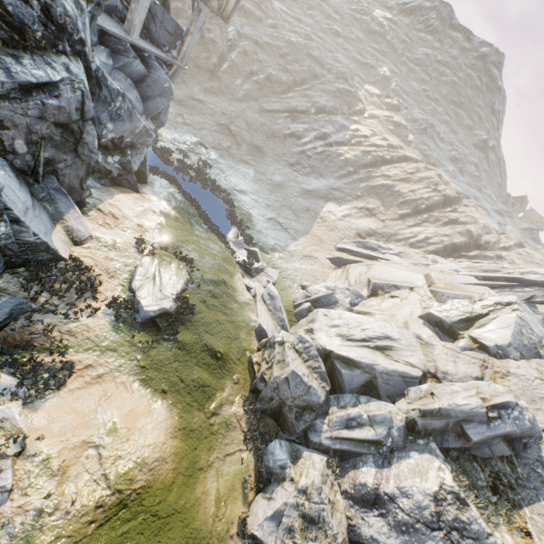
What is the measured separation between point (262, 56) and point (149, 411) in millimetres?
45860

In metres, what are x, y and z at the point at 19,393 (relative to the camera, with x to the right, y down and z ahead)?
(-5.71, 2.76, 6.16)

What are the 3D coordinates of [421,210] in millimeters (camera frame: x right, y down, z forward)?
(19504, -8057, 35562)

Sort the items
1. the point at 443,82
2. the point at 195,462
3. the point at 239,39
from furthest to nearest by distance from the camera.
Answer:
the point at 443,82
the point at 239,39
the point at 195,462

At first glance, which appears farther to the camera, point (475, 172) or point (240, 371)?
point (475, 172)

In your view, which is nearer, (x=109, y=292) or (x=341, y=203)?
(x=109, y=292)

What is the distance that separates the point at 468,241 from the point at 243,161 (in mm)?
28938

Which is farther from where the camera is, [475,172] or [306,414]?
[475,172]

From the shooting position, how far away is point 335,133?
38062mm

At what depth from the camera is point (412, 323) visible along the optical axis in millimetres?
16594

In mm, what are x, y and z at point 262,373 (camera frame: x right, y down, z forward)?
(-402, 4178, 11188)

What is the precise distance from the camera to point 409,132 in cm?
5009

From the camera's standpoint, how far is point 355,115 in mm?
44812

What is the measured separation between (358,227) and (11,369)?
29279 millimetres

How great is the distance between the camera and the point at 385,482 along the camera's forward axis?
9.28 meters

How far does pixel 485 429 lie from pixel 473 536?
3229 millimetres

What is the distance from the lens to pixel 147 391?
27.3ft

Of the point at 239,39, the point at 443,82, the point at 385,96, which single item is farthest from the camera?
the point at 443,82

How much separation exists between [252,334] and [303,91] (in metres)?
40.1

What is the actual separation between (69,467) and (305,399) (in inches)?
292

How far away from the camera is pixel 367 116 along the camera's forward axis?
45.9m

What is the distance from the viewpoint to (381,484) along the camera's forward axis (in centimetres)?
927

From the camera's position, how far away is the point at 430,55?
252 feet
